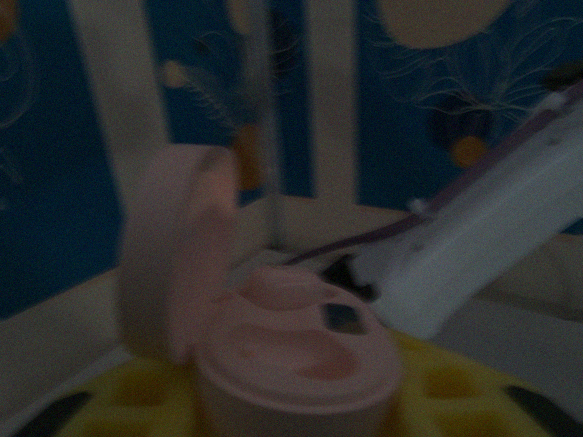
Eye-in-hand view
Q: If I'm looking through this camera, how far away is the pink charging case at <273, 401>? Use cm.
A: 5cm
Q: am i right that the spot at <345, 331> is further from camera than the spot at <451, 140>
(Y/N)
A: N
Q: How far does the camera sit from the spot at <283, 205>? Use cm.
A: 96cm
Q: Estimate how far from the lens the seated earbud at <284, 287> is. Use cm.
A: 8cm
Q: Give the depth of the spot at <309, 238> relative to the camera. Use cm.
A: 95cm
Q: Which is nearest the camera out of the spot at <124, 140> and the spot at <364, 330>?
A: the spot at <364, 330>
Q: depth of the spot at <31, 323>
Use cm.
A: 53cm
